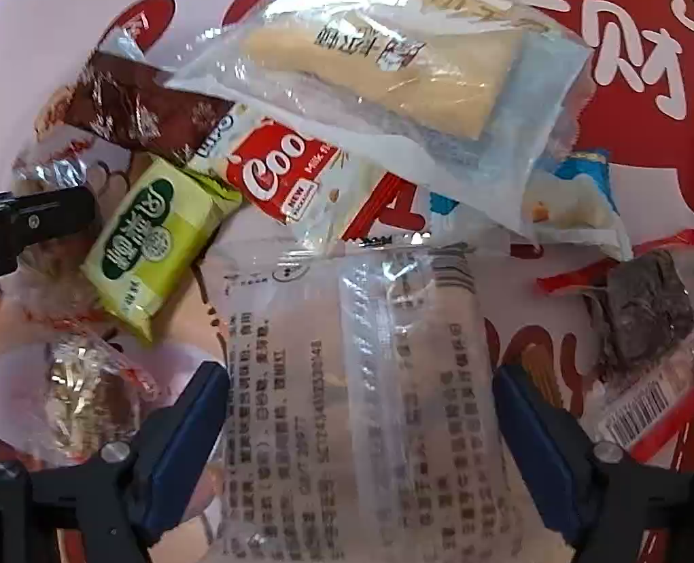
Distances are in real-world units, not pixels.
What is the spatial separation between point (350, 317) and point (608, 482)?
0.072m

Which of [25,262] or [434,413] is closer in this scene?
[434,413]

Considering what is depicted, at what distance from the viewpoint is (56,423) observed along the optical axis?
0.121m

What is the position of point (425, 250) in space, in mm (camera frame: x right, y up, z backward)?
(21, 8, -112)

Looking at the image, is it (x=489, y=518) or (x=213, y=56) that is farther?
(x=213, y=56)

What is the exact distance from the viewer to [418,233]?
0.151 metres

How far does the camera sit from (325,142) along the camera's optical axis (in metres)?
0.147

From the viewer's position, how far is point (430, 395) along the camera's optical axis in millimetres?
94

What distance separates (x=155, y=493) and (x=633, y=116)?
227mm

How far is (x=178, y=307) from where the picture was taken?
0.513ft

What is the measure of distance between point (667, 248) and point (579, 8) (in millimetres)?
144

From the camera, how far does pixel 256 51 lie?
138 millimetres

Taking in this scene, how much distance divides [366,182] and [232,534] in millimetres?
120

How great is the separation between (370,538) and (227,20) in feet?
0.762

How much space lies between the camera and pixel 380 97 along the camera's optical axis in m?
0.130

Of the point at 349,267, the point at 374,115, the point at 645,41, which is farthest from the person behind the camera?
the point at 645,41

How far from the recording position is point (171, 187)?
0.147m

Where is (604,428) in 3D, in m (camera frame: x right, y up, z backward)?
(0.097, -0.058, -0.129)

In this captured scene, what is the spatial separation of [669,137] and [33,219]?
27.6cm

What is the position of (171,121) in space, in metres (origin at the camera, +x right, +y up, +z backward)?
(-0.074, 0.065, -0.153)

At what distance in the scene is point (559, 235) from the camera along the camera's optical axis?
4.96 inches

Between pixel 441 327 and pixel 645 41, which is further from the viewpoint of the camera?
pixel 645 41

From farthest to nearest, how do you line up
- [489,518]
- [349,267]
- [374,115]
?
[374,115], [349,267], [489,518]
